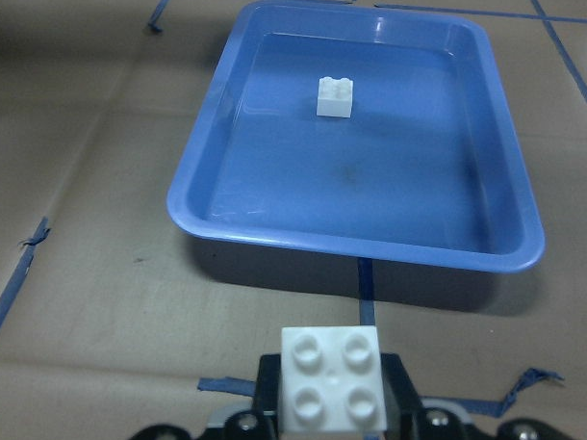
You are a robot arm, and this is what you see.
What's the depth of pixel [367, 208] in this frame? 353 millimeters
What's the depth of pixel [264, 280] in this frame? 311 millimeters
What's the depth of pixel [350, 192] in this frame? 364 millimeters
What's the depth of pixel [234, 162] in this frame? 383 millimeters
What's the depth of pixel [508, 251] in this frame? 304 millimeters
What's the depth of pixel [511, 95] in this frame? 456 millimeters
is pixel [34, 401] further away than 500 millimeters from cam no
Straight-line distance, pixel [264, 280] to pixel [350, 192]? 108 millimeters
